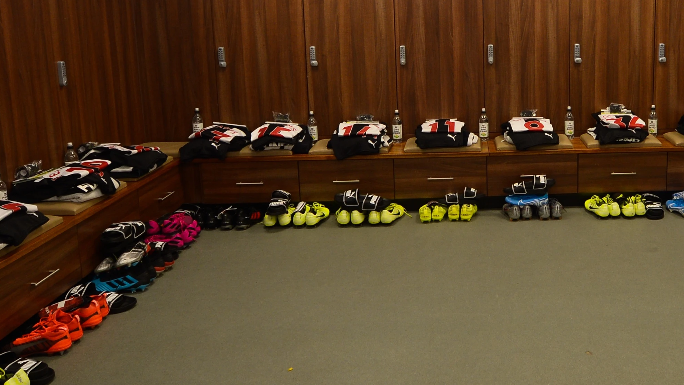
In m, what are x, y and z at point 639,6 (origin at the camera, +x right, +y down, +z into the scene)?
(2.55, -1.59, 5.80)

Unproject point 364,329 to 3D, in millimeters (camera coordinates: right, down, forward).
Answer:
(138, 692, 3753)

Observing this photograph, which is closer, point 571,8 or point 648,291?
point 648,291

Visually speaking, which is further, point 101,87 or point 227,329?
point 101,87

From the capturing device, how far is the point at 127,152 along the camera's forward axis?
5.25 metres

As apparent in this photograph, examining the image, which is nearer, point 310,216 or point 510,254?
point 510,254

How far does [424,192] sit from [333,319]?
214cm

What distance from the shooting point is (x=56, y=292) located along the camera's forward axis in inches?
166

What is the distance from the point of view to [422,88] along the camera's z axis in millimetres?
6206

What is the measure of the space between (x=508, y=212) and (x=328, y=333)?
227 cm

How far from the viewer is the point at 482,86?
6.15 m

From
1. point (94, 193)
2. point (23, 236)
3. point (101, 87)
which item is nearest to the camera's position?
point (23, 236)

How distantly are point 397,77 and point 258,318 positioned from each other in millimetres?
2886

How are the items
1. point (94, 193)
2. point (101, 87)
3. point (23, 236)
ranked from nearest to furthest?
point (23, 236)
point (94, 193)
point (101, 87)

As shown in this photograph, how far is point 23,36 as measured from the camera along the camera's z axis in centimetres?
457

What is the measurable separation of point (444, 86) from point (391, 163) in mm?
924

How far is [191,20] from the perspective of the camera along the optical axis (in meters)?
6.30

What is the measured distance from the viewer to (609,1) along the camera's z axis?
584 cm

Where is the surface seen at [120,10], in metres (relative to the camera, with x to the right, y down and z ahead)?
(-1.56, -1.34, 5.70)

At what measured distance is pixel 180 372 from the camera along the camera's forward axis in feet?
11.5

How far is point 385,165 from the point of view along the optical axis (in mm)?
5789

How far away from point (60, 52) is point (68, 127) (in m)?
0.47

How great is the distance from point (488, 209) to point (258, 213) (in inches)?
72.6
